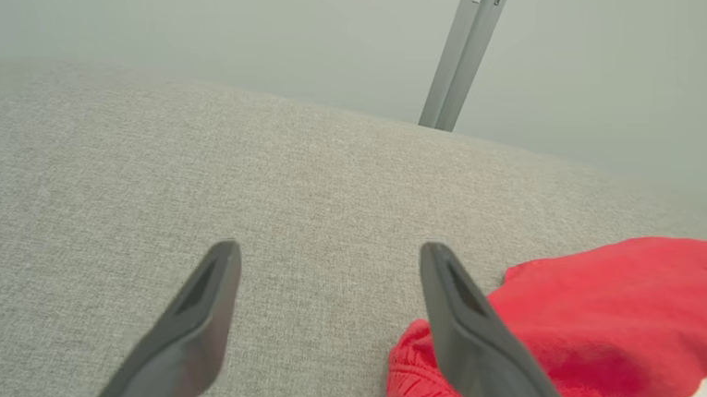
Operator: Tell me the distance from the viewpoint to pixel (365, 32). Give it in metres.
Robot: 0.741 m
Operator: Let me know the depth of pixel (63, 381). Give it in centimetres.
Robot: 16.6 cm
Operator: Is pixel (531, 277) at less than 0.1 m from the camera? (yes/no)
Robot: no
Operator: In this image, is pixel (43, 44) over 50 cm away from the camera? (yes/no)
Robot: yes
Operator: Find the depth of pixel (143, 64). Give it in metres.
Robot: 0.747 m
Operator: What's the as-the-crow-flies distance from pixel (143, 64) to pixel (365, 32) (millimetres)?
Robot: 373 mm
